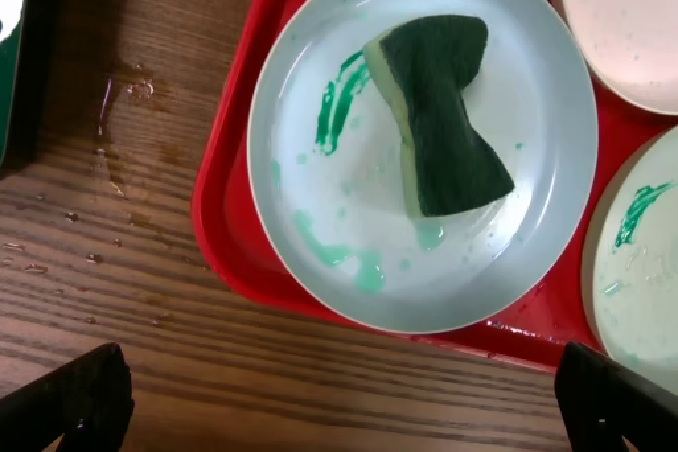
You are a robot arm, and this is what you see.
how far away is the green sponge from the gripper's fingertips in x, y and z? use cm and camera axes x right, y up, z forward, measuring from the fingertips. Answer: (3.6, 10.4, 9.4)
